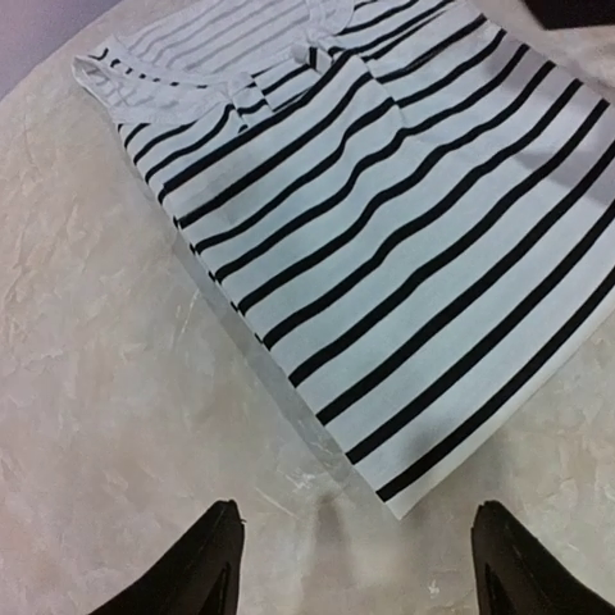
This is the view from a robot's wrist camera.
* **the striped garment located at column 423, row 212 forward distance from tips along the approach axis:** 4.7 inches.
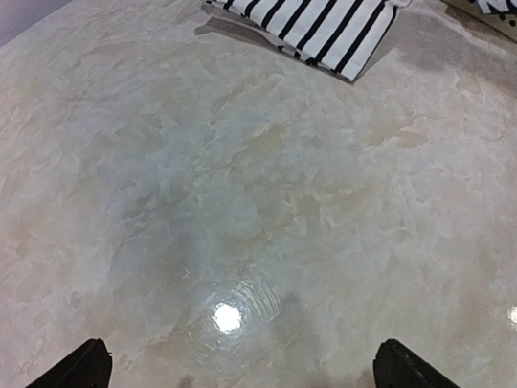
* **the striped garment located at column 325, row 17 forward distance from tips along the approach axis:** 8.5 inches.
